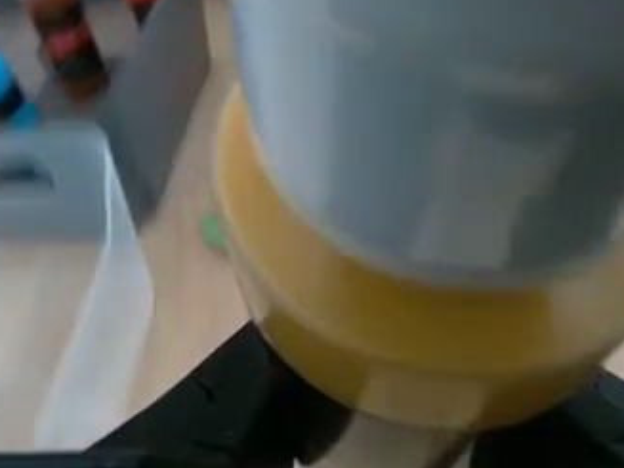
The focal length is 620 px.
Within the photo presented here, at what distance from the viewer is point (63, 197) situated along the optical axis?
29.0cm

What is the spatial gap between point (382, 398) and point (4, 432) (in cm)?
25.2

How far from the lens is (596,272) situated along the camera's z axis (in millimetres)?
54

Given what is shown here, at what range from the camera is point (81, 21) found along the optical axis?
1.280 feet

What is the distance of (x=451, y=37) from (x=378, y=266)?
25 mm

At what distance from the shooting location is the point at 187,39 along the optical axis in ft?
1.234

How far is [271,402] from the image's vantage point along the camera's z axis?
73 mm

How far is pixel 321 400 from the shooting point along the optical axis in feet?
0.231

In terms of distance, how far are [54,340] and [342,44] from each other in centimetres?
28.6

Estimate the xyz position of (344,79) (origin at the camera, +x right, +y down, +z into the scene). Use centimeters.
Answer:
(0.2, -1.0, 4.1)

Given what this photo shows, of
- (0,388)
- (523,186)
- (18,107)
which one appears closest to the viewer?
(523,186)

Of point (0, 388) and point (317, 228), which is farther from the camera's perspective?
point (0, 388)

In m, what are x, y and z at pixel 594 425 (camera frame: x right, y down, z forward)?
(0.029, 0.019, 0.063)

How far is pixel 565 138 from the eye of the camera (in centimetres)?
4.0

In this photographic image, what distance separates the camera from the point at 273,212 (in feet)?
0.192

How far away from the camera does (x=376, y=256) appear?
0.054 m

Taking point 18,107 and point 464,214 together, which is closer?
point 464,214

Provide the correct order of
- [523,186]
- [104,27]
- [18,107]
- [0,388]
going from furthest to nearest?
[104,27] > [18,107] > [0,388] > [523,186]

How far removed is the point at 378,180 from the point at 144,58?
29.1 cm

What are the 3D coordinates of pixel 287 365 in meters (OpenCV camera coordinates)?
(-0.003, 0.016, 0.078)

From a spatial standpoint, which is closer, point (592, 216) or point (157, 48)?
point (592, 216)

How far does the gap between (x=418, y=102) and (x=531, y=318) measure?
24 mm

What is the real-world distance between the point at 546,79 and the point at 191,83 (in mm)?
373
